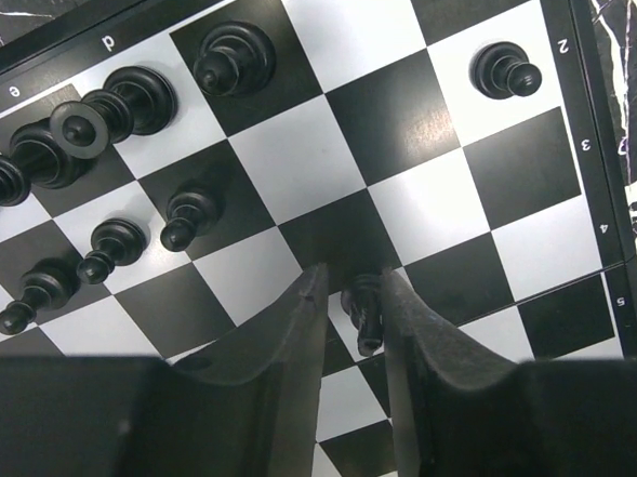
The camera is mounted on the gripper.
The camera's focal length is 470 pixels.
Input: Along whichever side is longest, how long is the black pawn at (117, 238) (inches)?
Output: around 0.9 inches
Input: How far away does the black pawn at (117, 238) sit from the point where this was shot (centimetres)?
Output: around 14.4 centimetres
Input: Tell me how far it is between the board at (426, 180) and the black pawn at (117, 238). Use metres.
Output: around 0.098 metres
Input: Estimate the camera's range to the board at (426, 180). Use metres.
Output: around 0.148 metres
